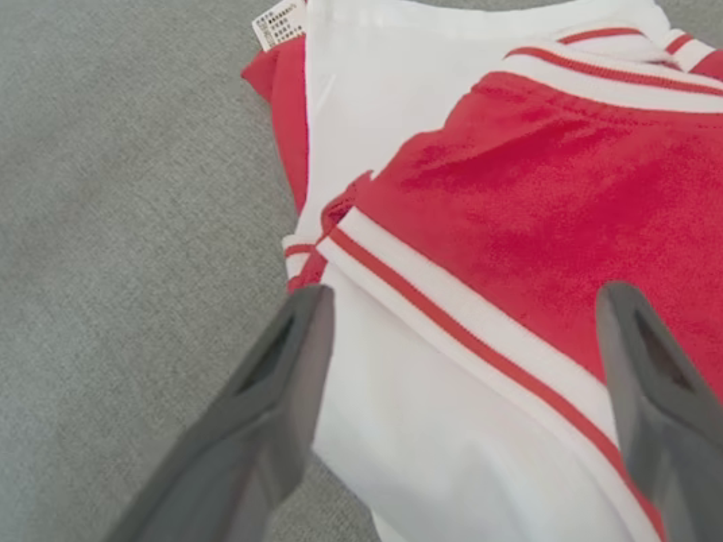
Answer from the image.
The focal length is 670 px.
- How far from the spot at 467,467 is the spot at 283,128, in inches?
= 5.6
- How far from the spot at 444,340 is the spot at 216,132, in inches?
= 6.6
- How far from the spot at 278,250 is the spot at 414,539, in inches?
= 4.7
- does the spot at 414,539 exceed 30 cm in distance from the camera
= no
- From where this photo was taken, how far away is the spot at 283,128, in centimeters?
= 23.5
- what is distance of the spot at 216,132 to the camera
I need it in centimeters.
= 27.9
